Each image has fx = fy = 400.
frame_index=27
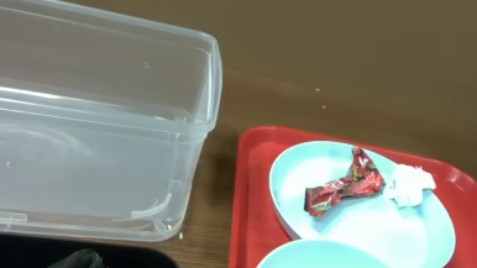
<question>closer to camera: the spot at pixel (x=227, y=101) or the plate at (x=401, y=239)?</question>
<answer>the plate at (x=401, y=239)</answer>
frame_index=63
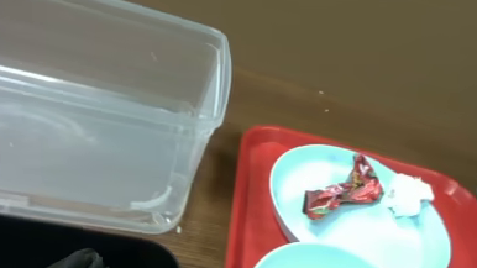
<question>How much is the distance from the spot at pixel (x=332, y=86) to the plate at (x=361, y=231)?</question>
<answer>307 millimeters</answer>
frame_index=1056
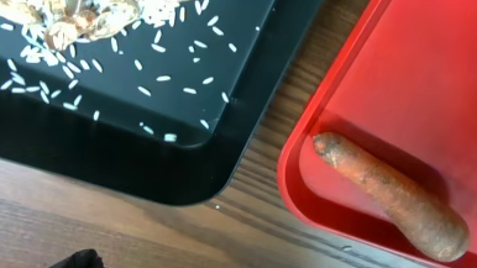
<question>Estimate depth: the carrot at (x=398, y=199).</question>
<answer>224 millimeters</answer>
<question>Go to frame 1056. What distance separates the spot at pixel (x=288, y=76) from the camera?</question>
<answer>215 millimeters</answer>
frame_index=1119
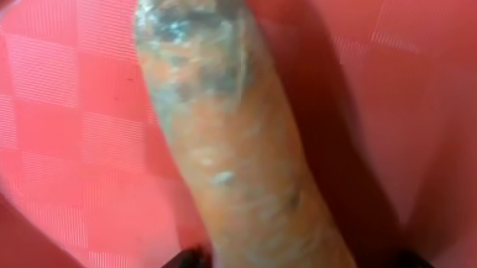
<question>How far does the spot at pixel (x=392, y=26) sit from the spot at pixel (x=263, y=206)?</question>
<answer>38 millimeters</answer>
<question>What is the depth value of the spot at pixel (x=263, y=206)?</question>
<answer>65 millimeters</answer>
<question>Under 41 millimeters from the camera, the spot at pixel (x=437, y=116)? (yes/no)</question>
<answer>no</answer>
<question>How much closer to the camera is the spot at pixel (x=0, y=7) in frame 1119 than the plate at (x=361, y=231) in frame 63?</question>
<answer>293 millimeters</answer>
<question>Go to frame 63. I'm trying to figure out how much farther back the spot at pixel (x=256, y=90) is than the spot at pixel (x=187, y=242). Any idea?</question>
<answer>250 millimeters</answer>
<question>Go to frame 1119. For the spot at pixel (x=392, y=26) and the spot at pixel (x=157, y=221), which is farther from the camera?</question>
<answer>the spot at pixel (x=157, y=221)</answer>
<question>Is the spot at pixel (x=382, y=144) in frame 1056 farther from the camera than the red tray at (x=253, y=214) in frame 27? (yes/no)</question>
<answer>no</answer>
